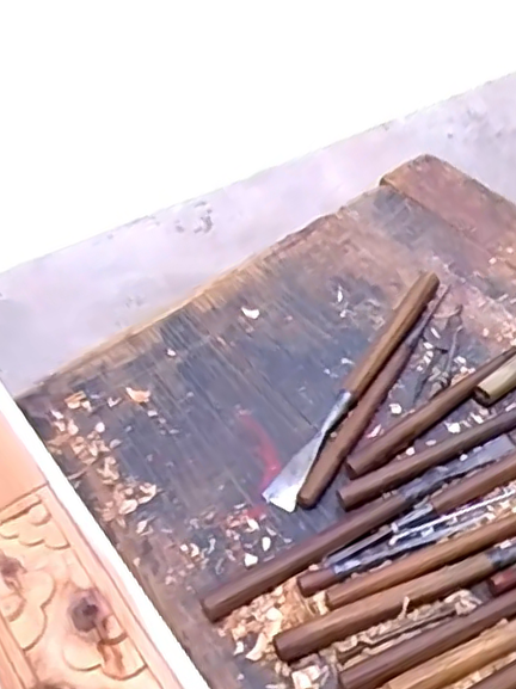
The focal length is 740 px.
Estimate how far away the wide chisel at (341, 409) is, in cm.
61.0
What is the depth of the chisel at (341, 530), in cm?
52.6
